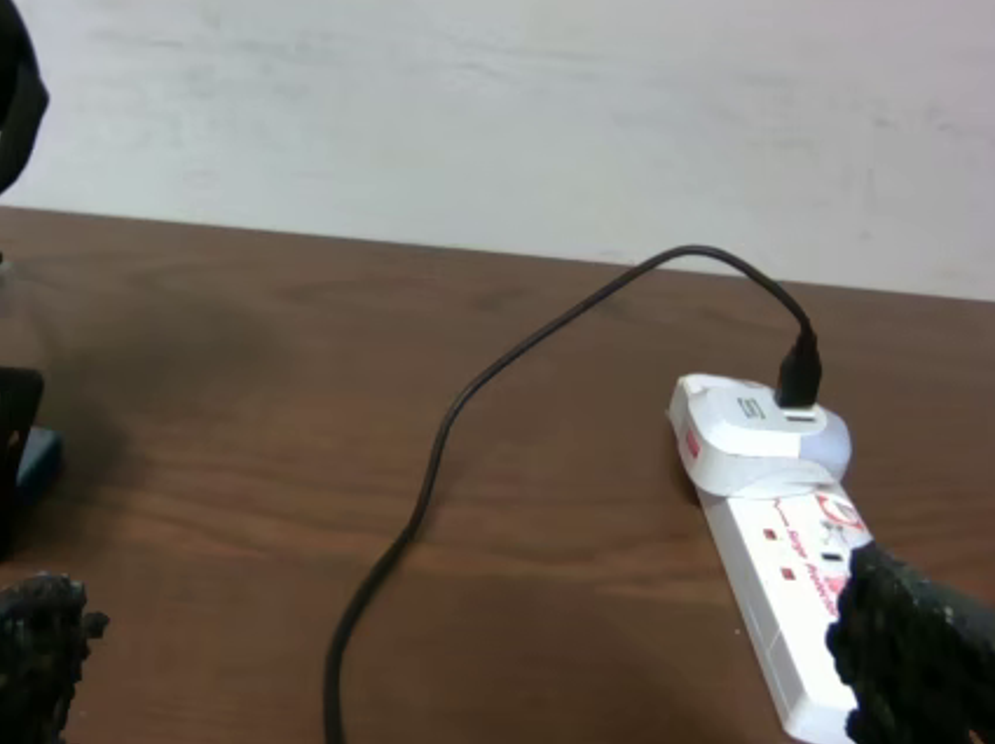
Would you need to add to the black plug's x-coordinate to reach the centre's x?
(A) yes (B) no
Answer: (B)
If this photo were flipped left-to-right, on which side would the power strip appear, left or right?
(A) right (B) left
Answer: (B)
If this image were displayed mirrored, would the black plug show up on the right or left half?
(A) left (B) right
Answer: (A)
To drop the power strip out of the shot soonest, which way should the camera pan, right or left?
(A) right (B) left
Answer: (B)
